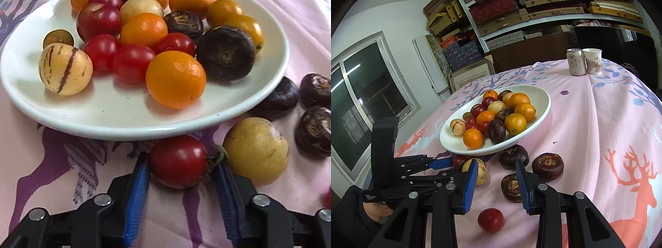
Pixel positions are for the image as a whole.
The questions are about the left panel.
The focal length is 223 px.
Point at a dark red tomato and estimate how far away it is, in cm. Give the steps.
Pixel: (178, 161)
Opposite edges: (149, 168), (207, 158)
Size in the image = √((207 − 149)² + (168 − 158)²) = 59 px
True size ≈ 3.0 cm
Distance = focal length × true size ÷ size in the image = 223 × 3.0 ÷ 59 = 11.3 cm
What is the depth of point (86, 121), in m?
0.125
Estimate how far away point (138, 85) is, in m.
0.157
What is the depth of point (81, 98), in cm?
14.6
